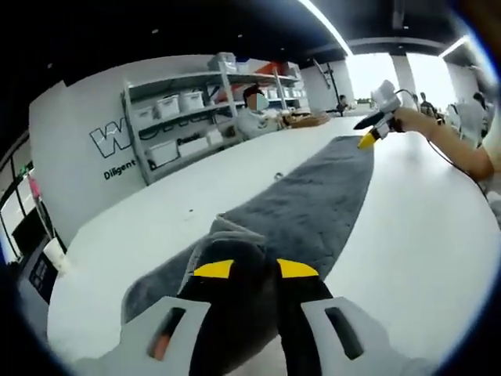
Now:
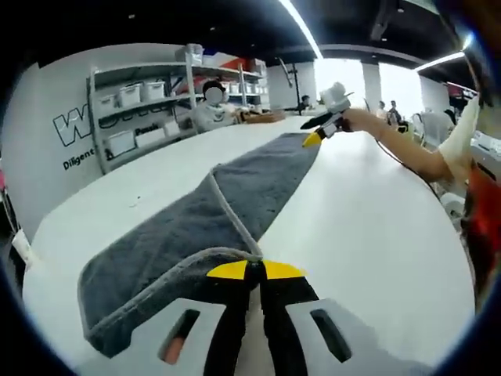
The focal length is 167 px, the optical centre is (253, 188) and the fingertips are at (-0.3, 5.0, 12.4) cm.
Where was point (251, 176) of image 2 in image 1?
[317, 187]
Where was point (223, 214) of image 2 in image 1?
[296, 231]
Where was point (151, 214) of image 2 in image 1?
[206, 231]
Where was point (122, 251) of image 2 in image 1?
[175, 271]
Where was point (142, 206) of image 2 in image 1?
[195, 219]
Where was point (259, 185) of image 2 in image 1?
[329, 196]
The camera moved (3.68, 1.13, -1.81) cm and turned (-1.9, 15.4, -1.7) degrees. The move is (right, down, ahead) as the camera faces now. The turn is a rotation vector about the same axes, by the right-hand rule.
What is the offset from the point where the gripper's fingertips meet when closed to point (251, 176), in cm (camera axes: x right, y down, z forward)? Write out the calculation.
Same point in image 1: (317, 187)
Lens distortion: too large to triangulate
Estimated depth: about 31.2 cm
Right of the camera = (x - centre x) * depth / focal length = (251 - 253) * 31.2 / 167 = -0.4 cm
Down from the camera = (y - centre y) * depth / focal length = (176 - 188) * 31.2 / 167 = -2.2 cm
Offset = (right, down, depth) - fingertips = (-0.4, -2.2, 31.2) - (-0.3, 5.0, 12.4) = (-0.1, -7.2, 18.8) cm
Is that point where the fingertips would close? no
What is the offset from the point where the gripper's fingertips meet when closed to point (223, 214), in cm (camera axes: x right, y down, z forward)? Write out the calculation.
Same point in image 1: (296, 231)
Lens distortion: too large to triangulate
Estimated depth: about 21.9 cm
Right of the camera: about -4.1 cm
Down from the camera: about 3.4 cm
Offset = (right, down, depth) - fingertips = (-4.1, 3.4, 21.9) - (-0.3, 5.0, 12.4) = (-3.8, -1.6, 9.5) cm
Is that point where the fingertips would close? no
